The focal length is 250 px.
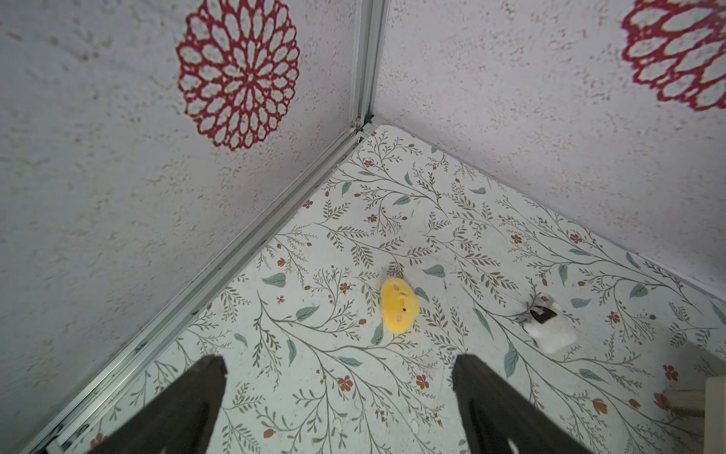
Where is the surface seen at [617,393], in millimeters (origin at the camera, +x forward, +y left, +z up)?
(294, -316, -183)

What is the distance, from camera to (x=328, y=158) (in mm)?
514

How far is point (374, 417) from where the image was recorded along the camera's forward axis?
277 mm

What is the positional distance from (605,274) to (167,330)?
0.609m

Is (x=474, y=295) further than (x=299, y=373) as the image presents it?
Yes

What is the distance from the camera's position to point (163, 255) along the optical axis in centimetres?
32.9

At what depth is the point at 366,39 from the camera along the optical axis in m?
0.439

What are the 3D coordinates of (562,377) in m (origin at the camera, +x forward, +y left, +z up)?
(0.301, -0.258, -0.169)

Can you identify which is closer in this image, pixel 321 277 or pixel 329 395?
pixel 329 395

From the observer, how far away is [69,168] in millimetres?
208

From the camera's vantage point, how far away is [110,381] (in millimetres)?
324

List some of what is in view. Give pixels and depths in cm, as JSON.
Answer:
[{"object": "black clip", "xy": [543, 314], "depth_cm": 31.3}]

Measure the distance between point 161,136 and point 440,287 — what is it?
36.8 cm

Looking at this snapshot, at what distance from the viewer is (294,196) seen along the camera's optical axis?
465 millimetres

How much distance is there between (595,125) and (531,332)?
0.276 m

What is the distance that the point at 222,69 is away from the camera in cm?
27.2

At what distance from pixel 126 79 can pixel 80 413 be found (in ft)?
1.132

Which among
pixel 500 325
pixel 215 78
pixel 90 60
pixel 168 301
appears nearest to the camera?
pixel 90 60
